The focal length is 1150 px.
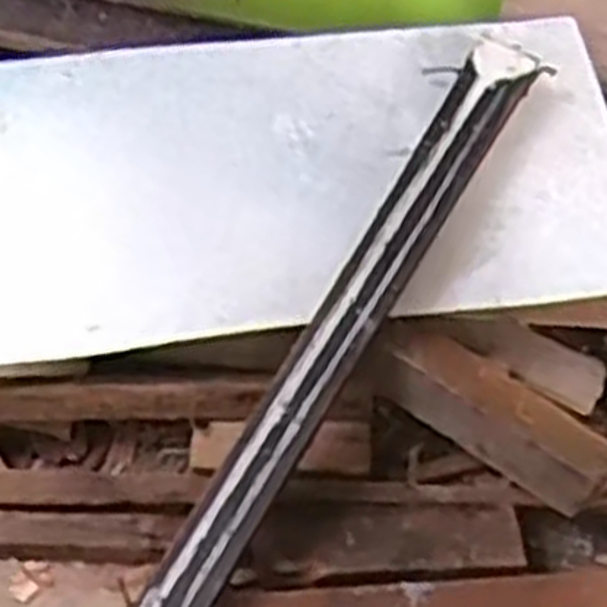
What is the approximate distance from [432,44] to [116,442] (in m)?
0.437

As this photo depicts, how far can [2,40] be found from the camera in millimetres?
1030

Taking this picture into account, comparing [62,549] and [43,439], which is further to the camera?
[43,439]

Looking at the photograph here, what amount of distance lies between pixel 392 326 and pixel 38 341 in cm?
27.6

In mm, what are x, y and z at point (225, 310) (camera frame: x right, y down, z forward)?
(-60, 6, 893)

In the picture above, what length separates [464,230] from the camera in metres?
0.934

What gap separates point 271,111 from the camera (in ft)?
3.225

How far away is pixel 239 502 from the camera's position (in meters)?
0.800

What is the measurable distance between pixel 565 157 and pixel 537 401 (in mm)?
218

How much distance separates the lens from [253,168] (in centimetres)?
96.3

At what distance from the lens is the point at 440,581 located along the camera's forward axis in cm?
83.5

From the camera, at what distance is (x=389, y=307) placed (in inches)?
34.36

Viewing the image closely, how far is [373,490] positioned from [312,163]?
0.280 metres

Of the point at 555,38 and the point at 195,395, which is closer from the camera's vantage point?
the point at 195,395

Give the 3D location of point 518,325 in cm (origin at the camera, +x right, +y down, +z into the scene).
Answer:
(18.5, 1.9, 99.3)

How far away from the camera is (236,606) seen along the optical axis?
80.7cm

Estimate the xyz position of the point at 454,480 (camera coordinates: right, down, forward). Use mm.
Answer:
(121, 142, 927)

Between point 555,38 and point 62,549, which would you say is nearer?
point 62,549

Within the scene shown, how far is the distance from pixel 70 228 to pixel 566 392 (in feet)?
1.417

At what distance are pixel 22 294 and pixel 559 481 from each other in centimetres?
43.4

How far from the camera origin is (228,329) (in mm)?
887
